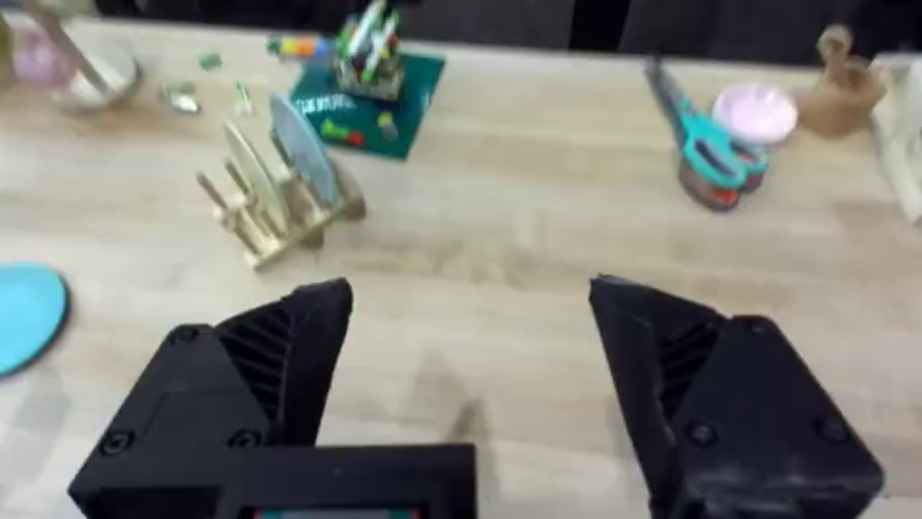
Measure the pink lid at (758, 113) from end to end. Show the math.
Real span ≈ 8.1 cm
Opposite edges: (713, 113), (795, 113)
Span in the image = 795 - 713 = 82 px
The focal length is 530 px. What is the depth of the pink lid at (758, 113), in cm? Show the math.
Distance from the camera = focal length × real span / span in the image = 530 × 8.1 / 82 = 52.4 cm
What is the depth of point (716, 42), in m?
1.877
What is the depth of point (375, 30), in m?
0.520
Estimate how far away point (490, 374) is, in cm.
45.4
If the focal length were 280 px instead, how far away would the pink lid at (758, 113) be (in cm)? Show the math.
Distance from the camera = focal length × real span / span in the image = 280 × 8.1 / 82 = 27.7 cm
